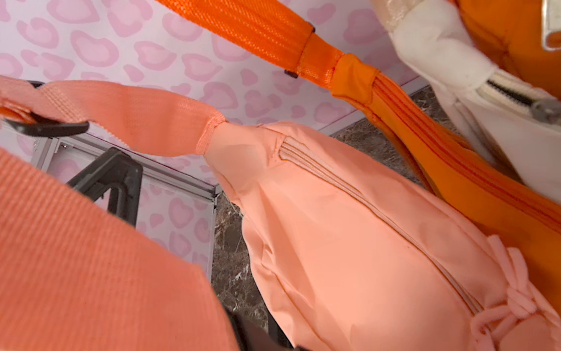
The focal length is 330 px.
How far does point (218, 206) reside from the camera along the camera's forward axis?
0.77 m

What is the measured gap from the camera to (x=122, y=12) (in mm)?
458

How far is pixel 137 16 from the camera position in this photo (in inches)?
18.25

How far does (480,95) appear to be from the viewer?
0.612 ft

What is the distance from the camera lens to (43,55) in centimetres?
50.2

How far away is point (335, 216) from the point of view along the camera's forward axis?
0.26 meters

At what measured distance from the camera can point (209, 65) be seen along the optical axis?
543mm

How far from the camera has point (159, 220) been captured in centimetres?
69.8
